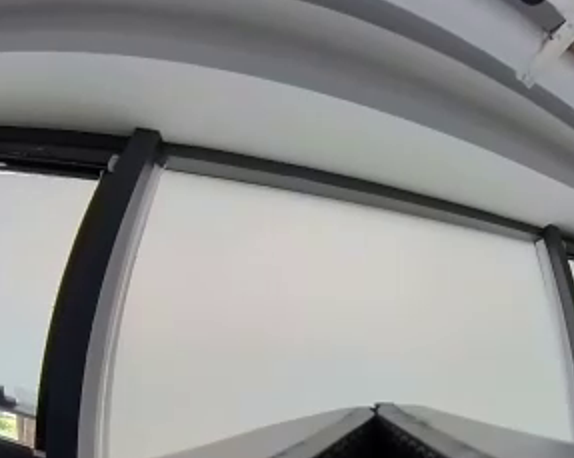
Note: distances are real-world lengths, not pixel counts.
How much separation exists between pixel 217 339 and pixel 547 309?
125.6cm

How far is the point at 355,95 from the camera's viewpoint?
29.55 inches

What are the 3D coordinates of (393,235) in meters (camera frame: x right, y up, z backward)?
(0.351, -0.016, -0.966)

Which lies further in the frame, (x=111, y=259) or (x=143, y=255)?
(x=143, y=255)

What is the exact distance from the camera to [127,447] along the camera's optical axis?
576 millimetres

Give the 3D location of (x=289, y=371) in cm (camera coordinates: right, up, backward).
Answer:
(-0.6, -35.1, -71.1)

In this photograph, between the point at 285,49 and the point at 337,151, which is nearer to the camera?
the point at 285,49

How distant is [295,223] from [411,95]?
521 millimetres

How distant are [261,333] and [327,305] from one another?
0.195m

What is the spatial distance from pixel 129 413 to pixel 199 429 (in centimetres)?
16.5

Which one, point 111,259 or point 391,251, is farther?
point 391,251

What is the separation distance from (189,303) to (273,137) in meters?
0.505

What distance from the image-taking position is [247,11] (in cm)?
79.1

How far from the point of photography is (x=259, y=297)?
79.8cm

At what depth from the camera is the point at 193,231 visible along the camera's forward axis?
865 millimetres

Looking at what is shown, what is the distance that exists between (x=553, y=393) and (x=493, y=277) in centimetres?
52.5

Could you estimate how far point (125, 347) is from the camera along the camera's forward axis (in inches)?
27.00

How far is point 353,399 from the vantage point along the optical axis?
0.686 metres

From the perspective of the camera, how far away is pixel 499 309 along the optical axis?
88.3 centimetres

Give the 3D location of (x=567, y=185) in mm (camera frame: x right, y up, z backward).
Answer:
(1018, 199, -816)

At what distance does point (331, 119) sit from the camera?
78.8 centimetres
